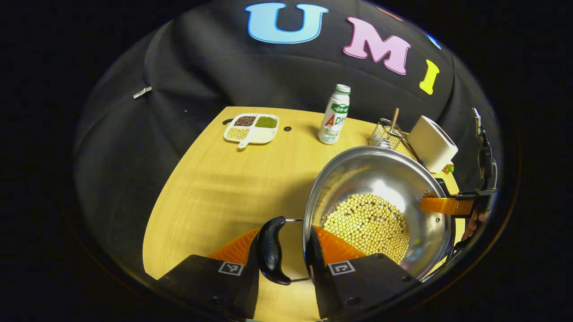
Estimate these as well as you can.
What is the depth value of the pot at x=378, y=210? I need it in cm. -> That's 20.6 centimeters.
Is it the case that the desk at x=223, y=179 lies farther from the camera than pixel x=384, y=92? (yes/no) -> No.
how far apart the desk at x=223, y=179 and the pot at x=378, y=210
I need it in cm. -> Looks like 32.9 centimeters.
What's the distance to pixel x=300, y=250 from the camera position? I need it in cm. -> Depth: 20.6 centimeters.
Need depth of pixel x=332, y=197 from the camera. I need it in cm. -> I'd estimate 20.4 centimeters.
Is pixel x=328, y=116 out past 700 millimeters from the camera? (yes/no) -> No.
